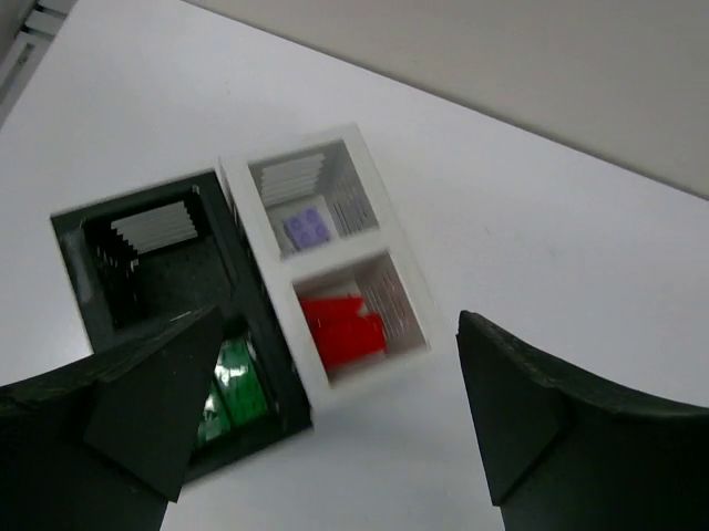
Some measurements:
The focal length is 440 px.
How far back from the lens is the black bin seen at (75, 260) in centimetres? Answer in a sentence.
Its depth is about 26.6cm.

In terms of distance to the camera, which is greater: the pale purple lego seen at (308, 228) or the white bin seen at (257, 232)? Answer in a sentence.
The pale purple lego is farther.

What is the Euclidean distance between the black bin seen at (75, 260) and the white bin seen at (257, 232) in centimetres? Tell me briefly.
11.2cm

